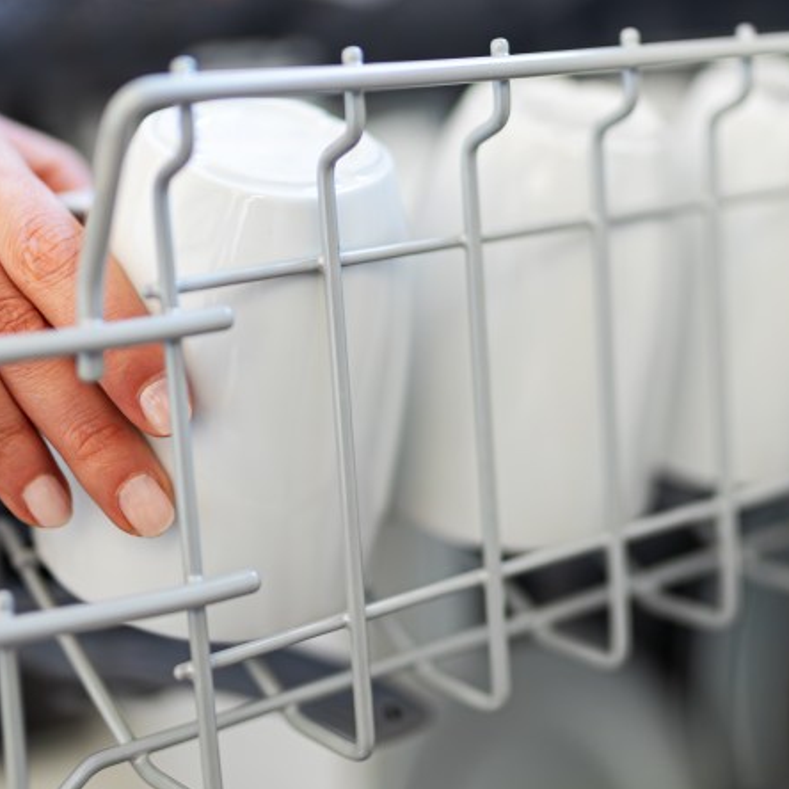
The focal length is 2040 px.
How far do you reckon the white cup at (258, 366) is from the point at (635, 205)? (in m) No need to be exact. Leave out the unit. 0.11
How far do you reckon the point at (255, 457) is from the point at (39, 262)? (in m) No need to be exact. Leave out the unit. 0.06
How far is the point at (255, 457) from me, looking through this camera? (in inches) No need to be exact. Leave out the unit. 15
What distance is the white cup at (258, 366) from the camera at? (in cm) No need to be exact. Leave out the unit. 39
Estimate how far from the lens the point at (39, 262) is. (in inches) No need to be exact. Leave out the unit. 15
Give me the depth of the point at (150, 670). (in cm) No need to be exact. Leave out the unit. 41
